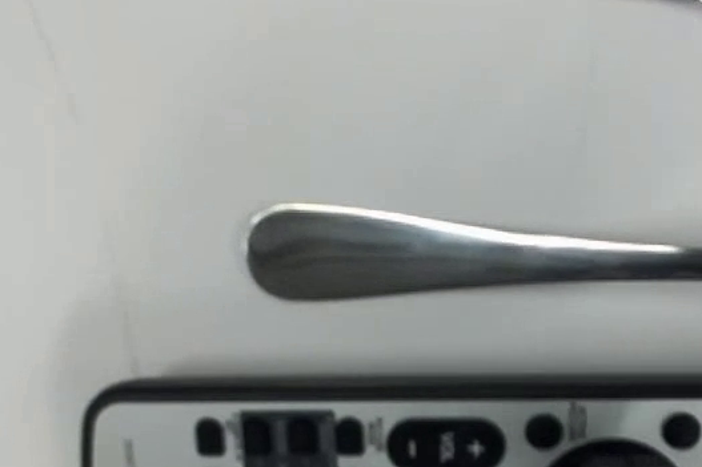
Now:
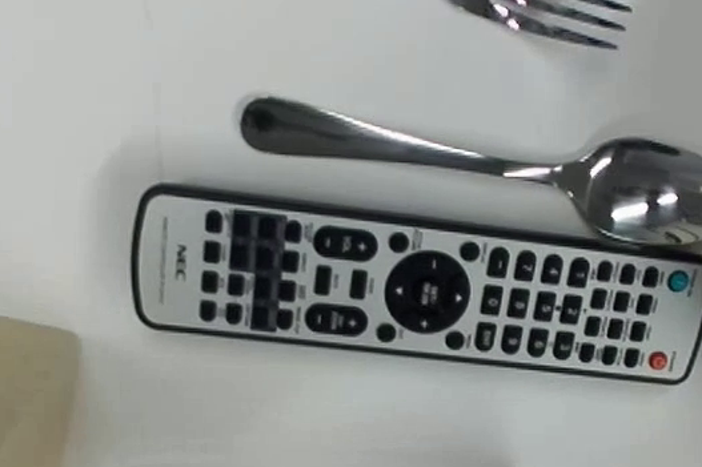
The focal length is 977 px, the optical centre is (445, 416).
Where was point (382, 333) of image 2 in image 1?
out of view
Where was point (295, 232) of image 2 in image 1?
[352, 437]
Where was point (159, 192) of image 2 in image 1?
[113, 398]
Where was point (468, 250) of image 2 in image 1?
[678, 430]
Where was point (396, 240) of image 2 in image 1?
[538, 428]
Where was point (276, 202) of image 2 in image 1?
[317, 389]
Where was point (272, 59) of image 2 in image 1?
[284, 142]
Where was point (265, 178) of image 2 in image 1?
[303, 346]
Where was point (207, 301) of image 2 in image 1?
out of view
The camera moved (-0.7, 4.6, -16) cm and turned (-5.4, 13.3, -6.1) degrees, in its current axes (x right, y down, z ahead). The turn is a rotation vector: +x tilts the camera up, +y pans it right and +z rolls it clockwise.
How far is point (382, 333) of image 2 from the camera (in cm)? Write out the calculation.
Match in image 1: out of view, so can't triangulate
Estimated depth ≈ 35.2 cm
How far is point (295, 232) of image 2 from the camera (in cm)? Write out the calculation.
Match in image 1: (352, 437)
Lens distortion: small
With the camera's turn undone = (352, 437) rotated by (5.4, -13.3, 6.1) degrees = (116, 320)
Disparity in x = 116 − 295 = -179 px
Pixels from centre = 116 − 445 = -329 px
Depth = (focal length × move right − pixels from centre × move ahead) / disparity = (977 × (-0.7) − (-329) × (-16)) / (-179) = (-683.9 − 5264) / (-179) = -5947.9 / (-179) = 33.2 cm
